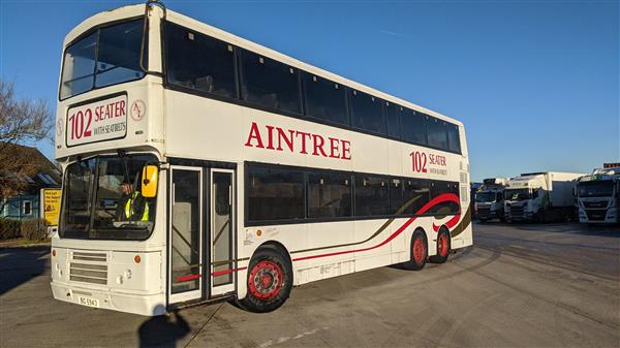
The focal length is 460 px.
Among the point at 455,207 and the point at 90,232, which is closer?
the point at 90,232

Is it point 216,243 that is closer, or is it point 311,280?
point 216,243

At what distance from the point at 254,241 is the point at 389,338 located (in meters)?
2.54

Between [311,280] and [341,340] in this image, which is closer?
[341,340]

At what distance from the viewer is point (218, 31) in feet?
23.9

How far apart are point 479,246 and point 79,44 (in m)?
17.0

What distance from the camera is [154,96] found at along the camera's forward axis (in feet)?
20.1

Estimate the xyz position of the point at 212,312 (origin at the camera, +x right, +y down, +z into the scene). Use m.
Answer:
(-1.64, 2.33, 7.70)

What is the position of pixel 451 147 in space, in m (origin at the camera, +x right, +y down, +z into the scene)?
(4.42, -0.84, 14.37)

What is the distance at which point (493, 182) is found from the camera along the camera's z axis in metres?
39.8

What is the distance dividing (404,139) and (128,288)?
7.96 meters

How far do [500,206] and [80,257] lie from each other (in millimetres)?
38689

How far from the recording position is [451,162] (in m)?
14.2

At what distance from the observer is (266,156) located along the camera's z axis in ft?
25.5

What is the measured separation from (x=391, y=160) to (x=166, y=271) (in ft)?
21.8

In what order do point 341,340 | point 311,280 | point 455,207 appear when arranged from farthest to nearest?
point 455,207
point 311,280
point 341,340

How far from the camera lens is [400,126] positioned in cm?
1177

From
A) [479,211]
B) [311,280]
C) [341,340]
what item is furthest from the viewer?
[479,211]

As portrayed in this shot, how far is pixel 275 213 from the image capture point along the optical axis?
7840 millimetres

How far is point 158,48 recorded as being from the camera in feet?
20.6

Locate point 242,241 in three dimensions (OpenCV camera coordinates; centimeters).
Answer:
(-106, 105, 716)

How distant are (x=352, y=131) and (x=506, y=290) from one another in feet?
15.2

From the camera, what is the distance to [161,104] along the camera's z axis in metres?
6.21
